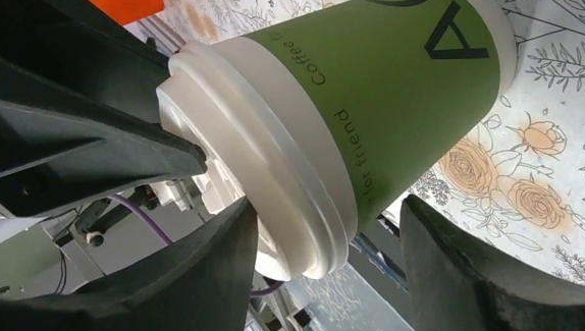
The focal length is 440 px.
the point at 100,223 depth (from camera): 1509 mm
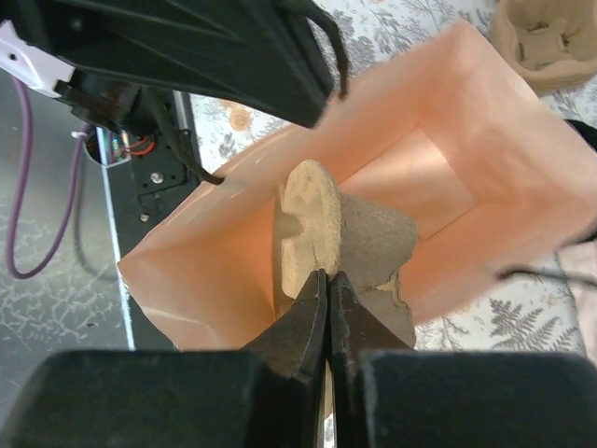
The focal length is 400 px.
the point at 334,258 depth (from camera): 134 mm
